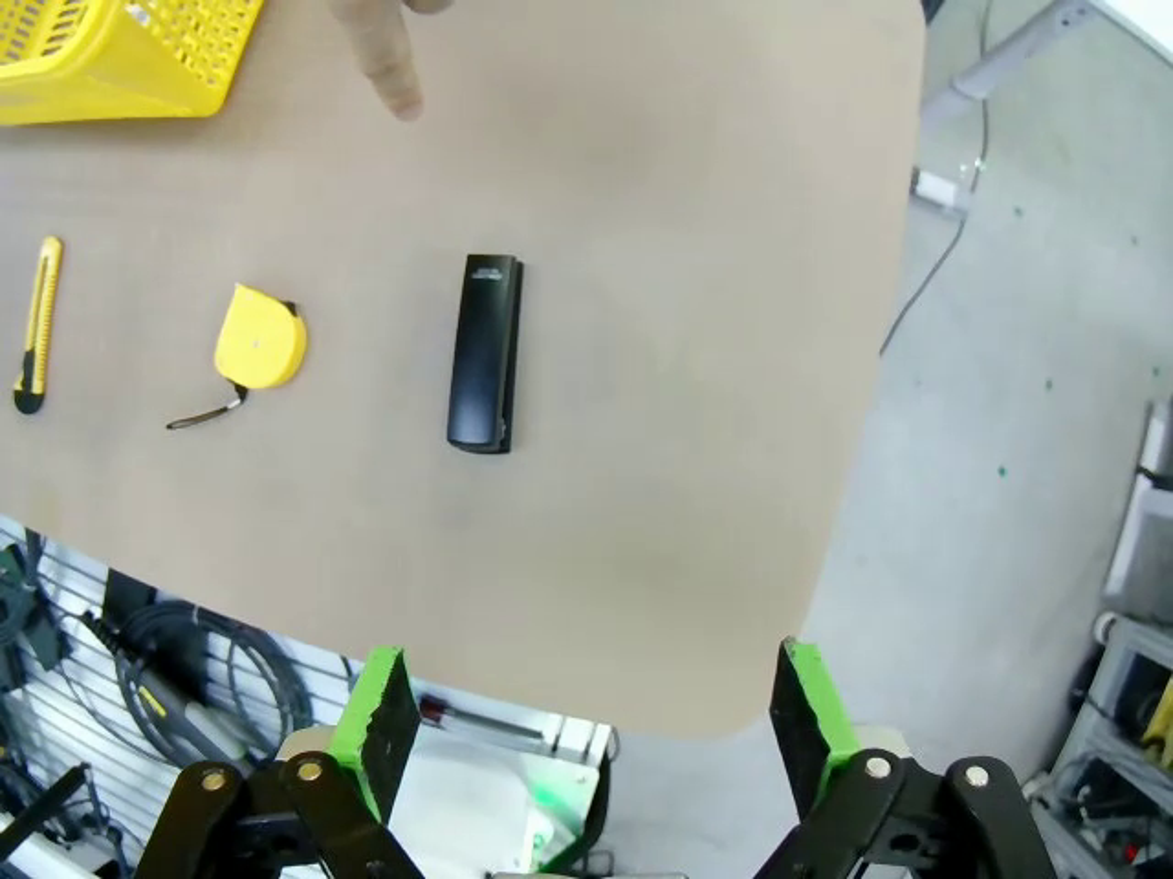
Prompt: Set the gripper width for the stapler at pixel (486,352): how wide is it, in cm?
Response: Maybe 3.4 cm.

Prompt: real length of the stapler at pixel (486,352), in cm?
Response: 11.2 cm.

